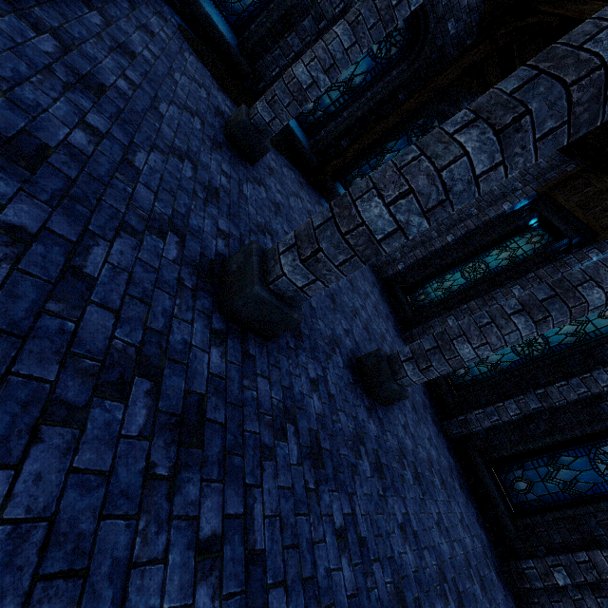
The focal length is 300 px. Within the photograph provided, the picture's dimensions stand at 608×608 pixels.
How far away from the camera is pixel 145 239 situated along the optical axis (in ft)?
8.35

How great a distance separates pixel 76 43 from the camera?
122 inches

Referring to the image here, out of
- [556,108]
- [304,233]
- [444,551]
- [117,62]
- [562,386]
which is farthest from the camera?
[562,386]

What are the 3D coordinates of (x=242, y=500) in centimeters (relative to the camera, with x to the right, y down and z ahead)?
(-42, 135, 209)

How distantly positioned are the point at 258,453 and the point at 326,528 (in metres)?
0.96

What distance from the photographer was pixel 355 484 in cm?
336

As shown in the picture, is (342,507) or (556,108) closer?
(556,108)

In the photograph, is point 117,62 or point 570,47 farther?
point 117,62

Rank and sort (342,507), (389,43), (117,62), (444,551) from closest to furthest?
1. (342,507)
2. (117,62)
3. (444,551)
4. (389,43)

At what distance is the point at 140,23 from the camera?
4762mm

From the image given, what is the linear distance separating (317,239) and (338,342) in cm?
280

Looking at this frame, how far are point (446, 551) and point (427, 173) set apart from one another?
5328 mm

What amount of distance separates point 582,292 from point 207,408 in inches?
183

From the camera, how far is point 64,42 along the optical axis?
9.66 feet

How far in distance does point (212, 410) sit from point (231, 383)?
333 mm

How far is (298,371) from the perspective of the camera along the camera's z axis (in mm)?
3541

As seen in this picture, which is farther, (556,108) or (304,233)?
(304,233)

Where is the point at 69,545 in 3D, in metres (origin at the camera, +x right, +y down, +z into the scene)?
(-0.99, 1.02, 1.29)

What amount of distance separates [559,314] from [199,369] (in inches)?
176

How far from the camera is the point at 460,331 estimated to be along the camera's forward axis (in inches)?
179

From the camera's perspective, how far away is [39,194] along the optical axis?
1958mm

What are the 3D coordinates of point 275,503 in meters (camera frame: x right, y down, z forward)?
(-0.21, 1.52, 2.31)

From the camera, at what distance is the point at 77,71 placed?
9.48ft
